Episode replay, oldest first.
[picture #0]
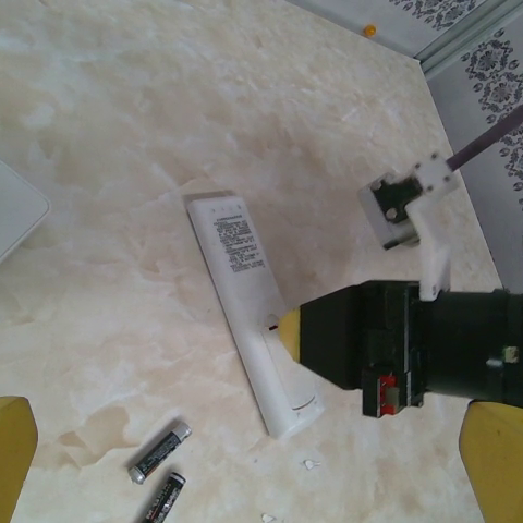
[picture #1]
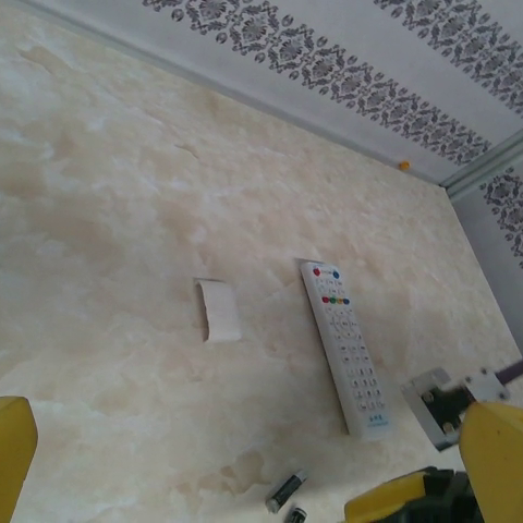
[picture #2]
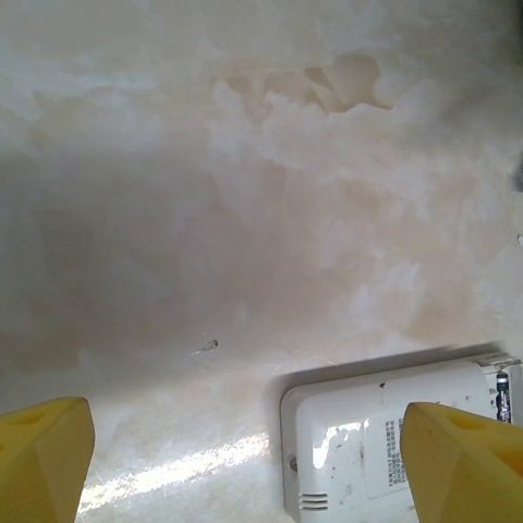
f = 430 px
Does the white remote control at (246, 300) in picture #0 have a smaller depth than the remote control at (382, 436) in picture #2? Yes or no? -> No
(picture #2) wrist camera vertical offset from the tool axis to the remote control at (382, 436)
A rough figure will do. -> 0.06m down
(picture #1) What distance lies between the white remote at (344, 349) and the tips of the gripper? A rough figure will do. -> 0.34m
